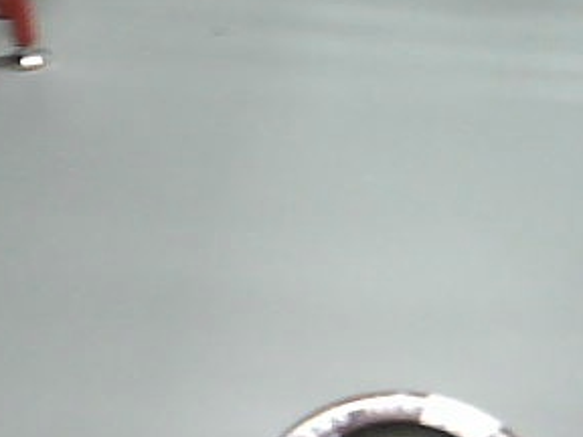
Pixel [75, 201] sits 1.8 m from the camera.
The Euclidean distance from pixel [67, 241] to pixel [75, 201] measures 0.1 m.
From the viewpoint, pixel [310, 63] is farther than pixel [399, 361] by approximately 0.7 m.
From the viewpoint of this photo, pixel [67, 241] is 1.8 m away.
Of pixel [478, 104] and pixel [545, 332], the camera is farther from pixel [478, 104].
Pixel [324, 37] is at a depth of 2.3 m.
